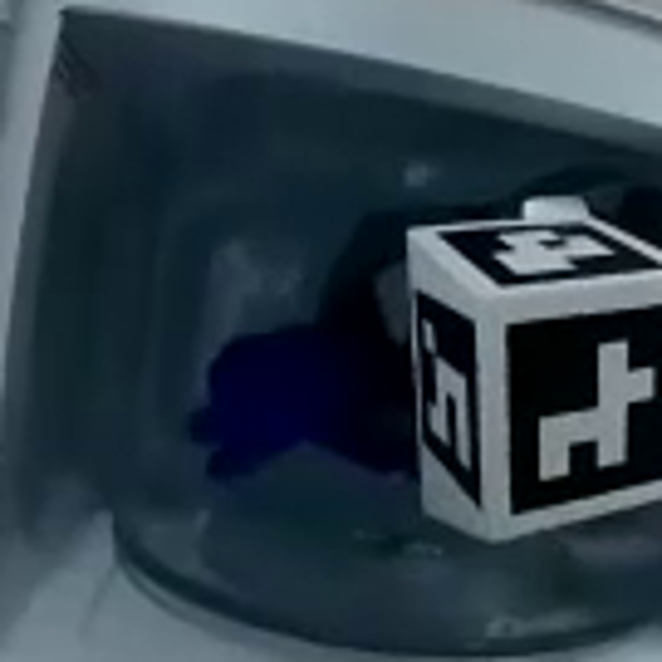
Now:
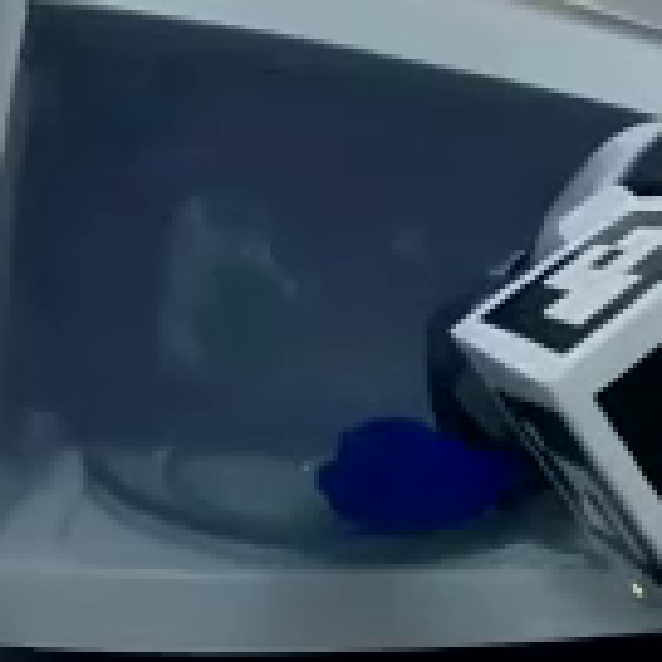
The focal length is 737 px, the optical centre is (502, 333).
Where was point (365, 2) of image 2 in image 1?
[449, 20]
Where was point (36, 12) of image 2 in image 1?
[72, 22]
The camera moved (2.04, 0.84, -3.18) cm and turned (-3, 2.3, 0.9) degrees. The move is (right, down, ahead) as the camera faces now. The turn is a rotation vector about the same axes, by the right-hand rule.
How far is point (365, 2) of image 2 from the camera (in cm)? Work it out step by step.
Same point in image 1: (449, 20)
Lens distortion: too large to triangulate
Estimated depth ≈ 22.9 cm
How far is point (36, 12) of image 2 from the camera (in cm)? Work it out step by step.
Same point in image 1: (72, 22)
Lens distortion: too large to triangulate
Estimated depth ≈ 19.8 cm
